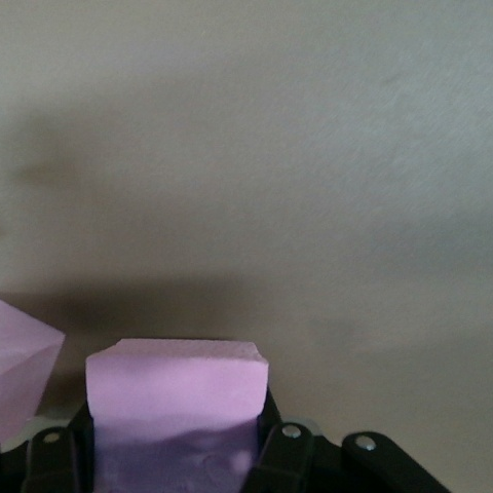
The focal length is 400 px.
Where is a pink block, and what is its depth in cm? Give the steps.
Pixel: (176, 405)
Edges: (92, 415), (257, 415)
Apparent size = 257 - 92 = 165 px
Real size ≈ 5.3 cm
Distance from the camera = focal length · real size / apparent size = 400 · 5.3 / 165 = 12.8 cm
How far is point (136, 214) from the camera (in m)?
0.22
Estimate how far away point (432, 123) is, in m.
0.19
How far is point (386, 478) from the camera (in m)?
0.09
